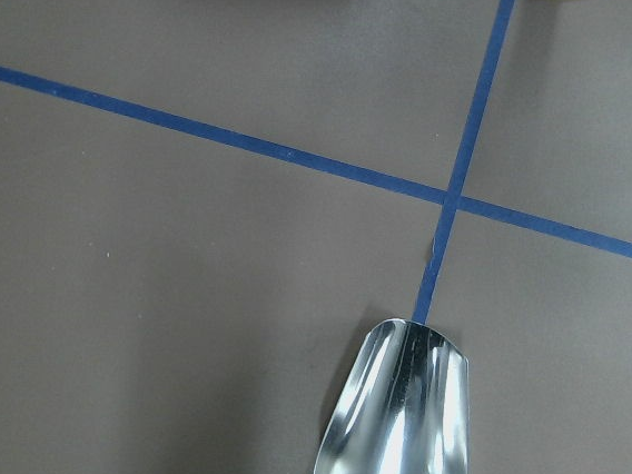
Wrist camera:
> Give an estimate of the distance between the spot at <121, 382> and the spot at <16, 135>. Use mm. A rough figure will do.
185
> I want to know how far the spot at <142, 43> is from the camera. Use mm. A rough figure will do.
358
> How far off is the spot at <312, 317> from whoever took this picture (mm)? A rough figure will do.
355
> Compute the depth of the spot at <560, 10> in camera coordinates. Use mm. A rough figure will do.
365
